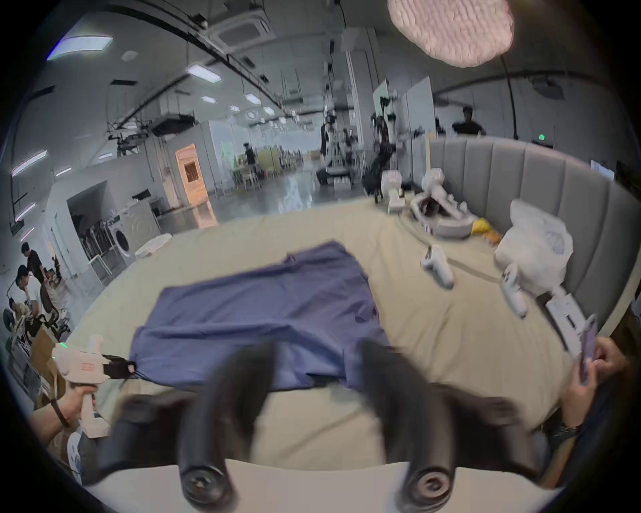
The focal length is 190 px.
Prompt: How far does the surface at column 286, row 202 lie from the point of view of this shot?
Response: Estimated at 10.6 feet.

Prompt: How far does the surface at column 379, row 95 lie from the point of view of this shot?
Response: Estimated at 9.4 feet.

Prompt: How far does the surface at column 228, row 191 lie from the point of view of this shot?
Response: Estimated at 19.4 feet.

Prompt: How far does the surface at column 438, row 283 lie from the point of view of this shot?
Response: Estimated at 1.3 feet.

Prompt: How far does the surface at column 232, row 217 lie from the point of view of this shot?
Response: Estimated at 10.2 feet.

Prompt: How far does the surface at column 232, row 256 lie from the point of view of this shot?
Response: Estimated at 2.1 feet.

Prompt: From where this photo was taken, how far away is the surface at column 383, row 279?
Response: It's about 1.4 feet away.

